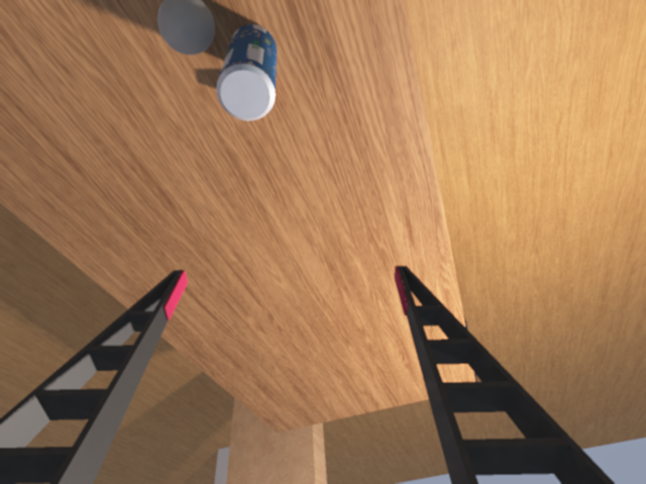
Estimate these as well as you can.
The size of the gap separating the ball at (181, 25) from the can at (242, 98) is 1.7 centimetres.
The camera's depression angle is 47°.
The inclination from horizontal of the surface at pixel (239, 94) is 0°.
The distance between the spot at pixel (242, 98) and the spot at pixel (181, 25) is 10.7 centimetres.
